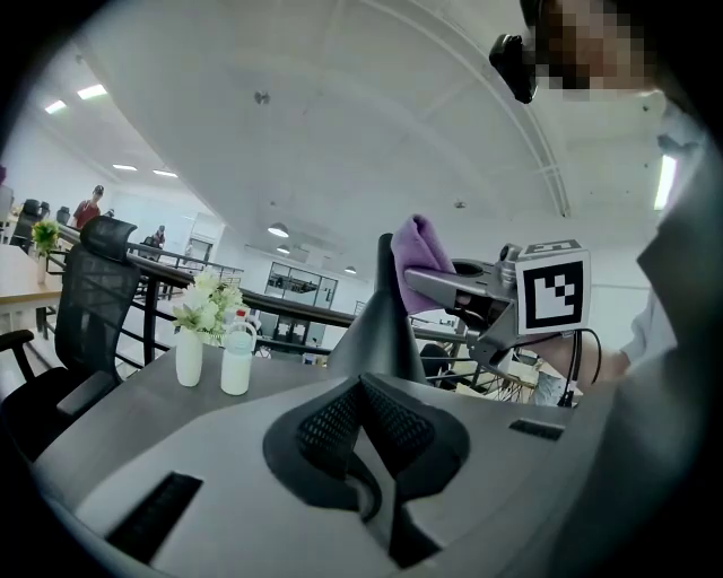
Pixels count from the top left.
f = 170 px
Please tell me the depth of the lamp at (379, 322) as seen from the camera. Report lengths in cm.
22.2 centimeters
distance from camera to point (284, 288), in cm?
662.9 centimeters
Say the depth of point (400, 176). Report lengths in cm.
286.8 centimeters
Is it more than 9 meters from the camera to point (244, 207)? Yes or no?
no
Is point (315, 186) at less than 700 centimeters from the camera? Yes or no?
yes
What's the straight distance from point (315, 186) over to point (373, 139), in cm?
172.0 centimeters
